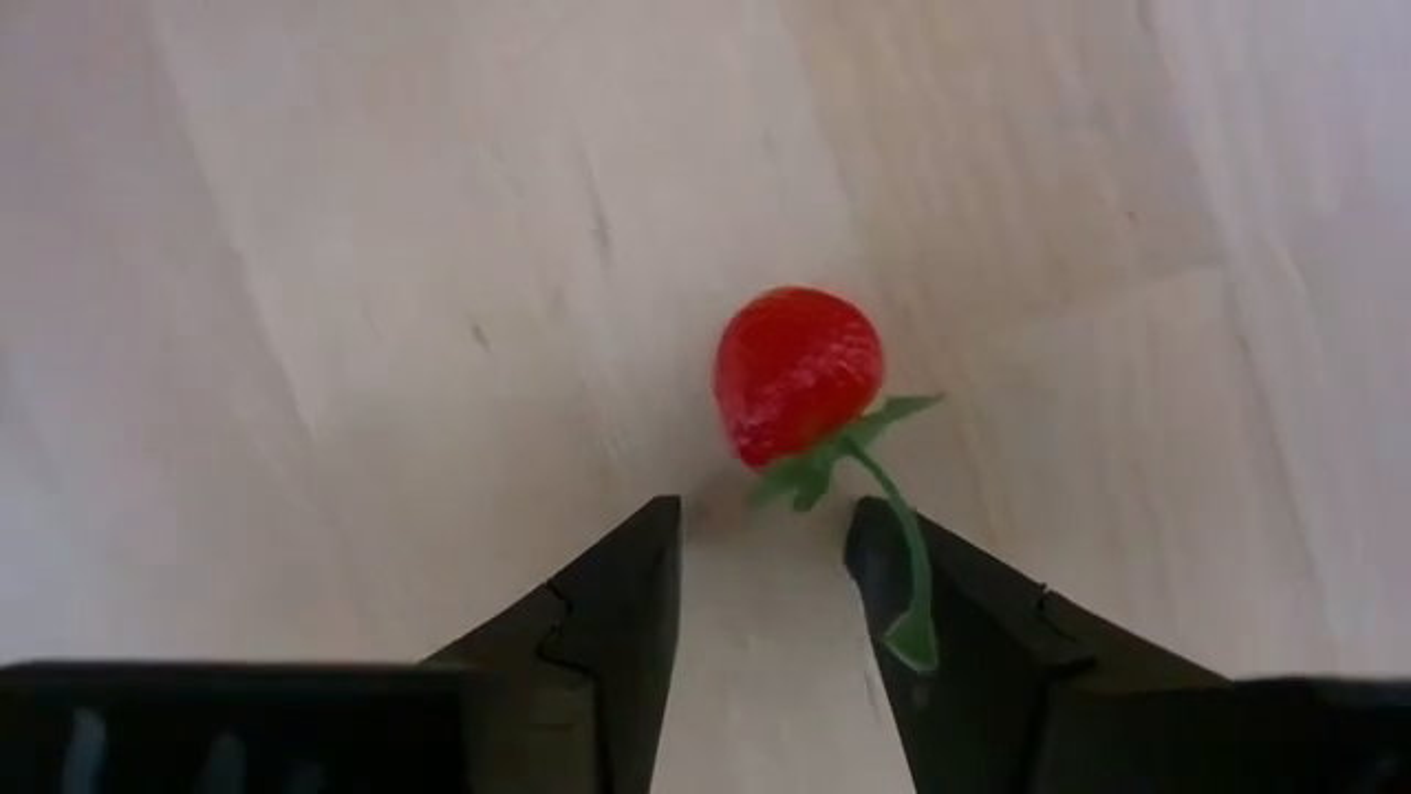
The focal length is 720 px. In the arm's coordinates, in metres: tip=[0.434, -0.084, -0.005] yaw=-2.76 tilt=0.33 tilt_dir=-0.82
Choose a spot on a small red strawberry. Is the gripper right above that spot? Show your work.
Small red strawberry: pixel (801, 365)
Where the gripper would land: (777, 528)
Offset right in the picture ≈ 0.004 m
Offset up in the picture ≈ 0.025 m
Picture right, in the arm's axes = (cos(yaw), sin(yaw)) = (cos(-2.76), sin(-2.76)) = (-0.928, -0.372)
Picture up, in the arm's axes = (-sin(yaw), cos(yaw)) = (0.372, -0.928)
Move = offset right × picture right + offset up × picture up = 0.004 × (-0.928, -0.372) + 0.025 × (0.372, -0.928) = (0.006, -0.025) m
Goal = tip + move = (0.434, -0.084) + (0.006, -0.025) = (0.440, -0.109) m
Length of the move = √(0.006² + (-0.025)²) = 0.026 m
Lined up (within 0.02 m)? 0.026 ≥ 0.02, so no
